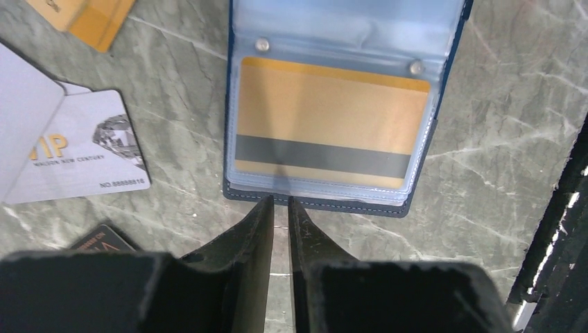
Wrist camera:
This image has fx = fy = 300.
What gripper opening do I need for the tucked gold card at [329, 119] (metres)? ~0.05 m
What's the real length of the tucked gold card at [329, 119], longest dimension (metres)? ~0.09 m
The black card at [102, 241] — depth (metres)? ~0.18 m
